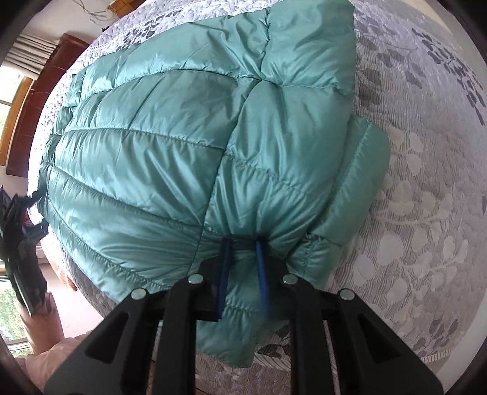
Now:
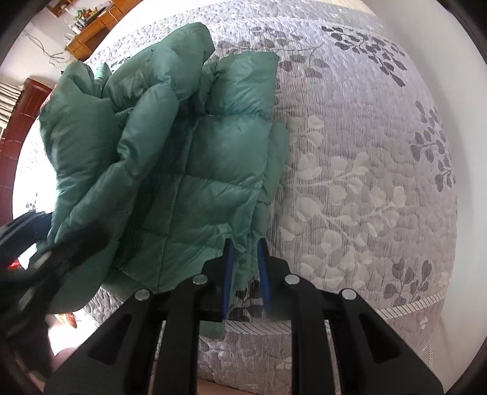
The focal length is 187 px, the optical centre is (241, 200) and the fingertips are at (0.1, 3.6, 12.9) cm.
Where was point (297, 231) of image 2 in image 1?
[371, 275]
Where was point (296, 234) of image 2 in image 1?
[368, 279]
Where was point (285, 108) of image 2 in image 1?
[386, 112]
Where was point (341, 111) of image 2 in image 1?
[438, 138]
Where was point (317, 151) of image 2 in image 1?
[413, 180]
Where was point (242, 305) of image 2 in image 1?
[279, 342]
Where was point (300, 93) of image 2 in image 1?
[403, 100]
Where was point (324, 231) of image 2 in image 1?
[395, 280]
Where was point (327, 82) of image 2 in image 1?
[426, 97]
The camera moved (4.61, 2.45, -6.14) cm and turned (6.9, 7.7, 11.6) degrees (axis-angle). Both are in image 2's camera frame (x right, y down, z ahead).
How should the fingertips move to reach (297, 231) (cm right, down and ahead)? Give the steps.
In image 1: (371, 275)
Lens distortion: too large to triangulate
Estimated depth ~ 18.9 cm
Right of the camera ~ 5.9 cm
Down from the camera ~ 3.2 cm
Offset = (right, down, depth) - fingertips = (5.9, 3.2, 18.9) - (0.1, 3.6, 12.9) = (5.8, -0.4, 6.0) cm
Between the fingers? no
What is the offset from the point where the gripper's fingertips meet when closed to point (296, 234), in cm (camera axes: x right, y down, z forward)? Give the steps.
In image 1: (368, 279)
Lens distortion: too large to triangulate
Estimated depth ~ 18.8 cm
Right of the camera ~ 5.8 cm
Down from the camera ~ 3.6 cm
Offset = (right, down, depth) - fingertips = (5.8, 3.6, 18.8) - (0.1, 3.6, 12.9) = (5.7, 0.0, 5.9) cm
Between the fingers? no
